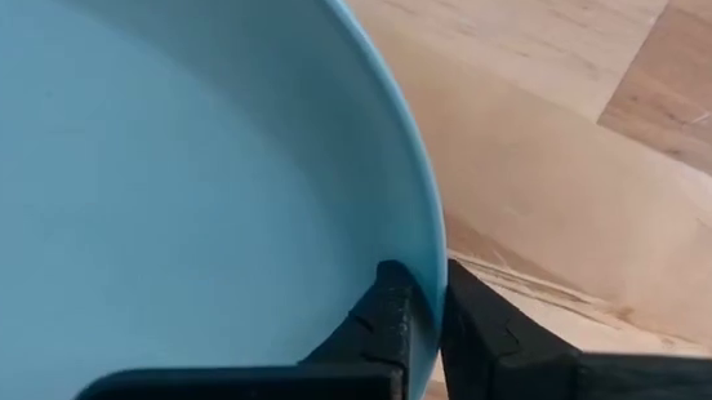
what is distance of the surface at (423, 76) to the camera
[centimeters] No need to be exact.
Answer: 9cm
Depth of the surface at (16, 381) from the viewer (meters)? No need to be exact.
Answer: 0.12m
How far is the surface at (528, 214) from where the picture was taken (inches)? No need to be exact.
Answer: 4in
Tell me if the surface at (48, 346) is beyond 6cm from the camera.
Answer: Yes
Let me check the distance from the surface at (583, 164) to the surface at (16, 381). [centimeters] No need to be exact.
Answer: 16cm
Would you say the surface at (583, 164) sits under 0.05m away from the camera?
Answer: No
